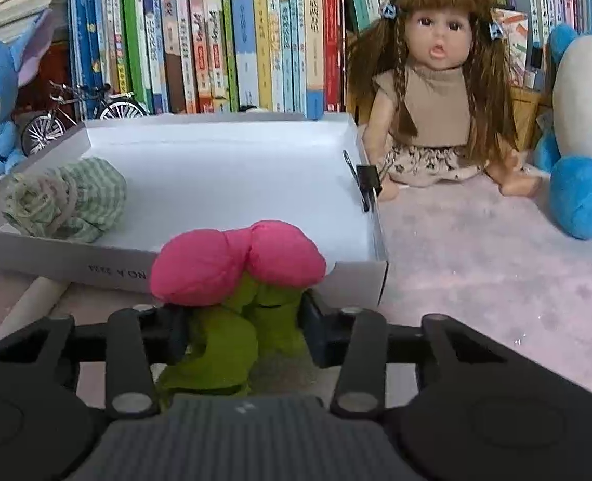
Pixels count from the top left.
which one closer to camera, pixel (x=63, y=153) or the pink-topped plush flower at pixel (x=238, y=262)?
=> The pink-topped plush flower at pixel (x=238, y=262)
which one closer to camera, pixel (x=286, y=50) or pixel (x=54, y=291)?
=> Pixel (x=54, y=291)
which one closer to camera, pixel (x=343, y=236) or pixel (x=498, y=111)?
=> Pixel (x=343, y=236)
